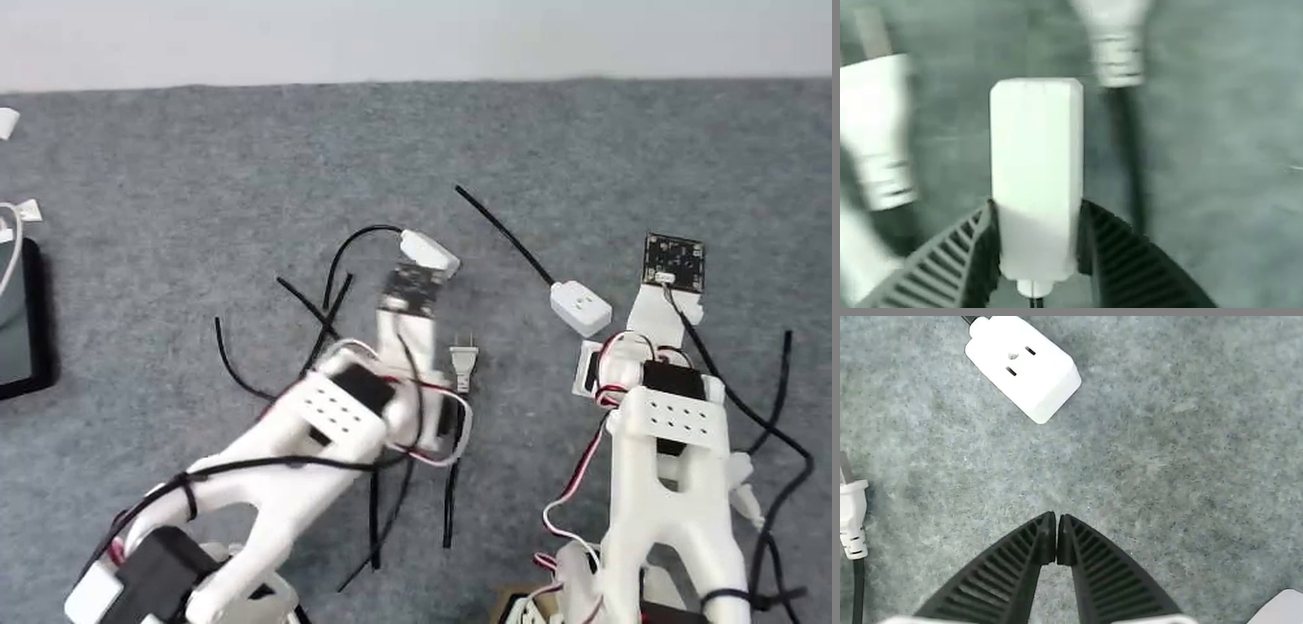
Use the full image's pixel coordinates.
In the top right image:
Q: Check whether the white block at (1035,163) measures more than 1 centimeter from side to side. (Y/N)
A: Y.
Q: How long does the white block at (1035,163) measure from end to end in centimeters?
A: 5.5
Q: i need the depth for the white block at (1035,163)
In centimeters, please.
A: 11.8
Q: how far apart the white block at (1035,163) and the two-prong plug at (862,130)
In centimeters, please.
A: 4.8
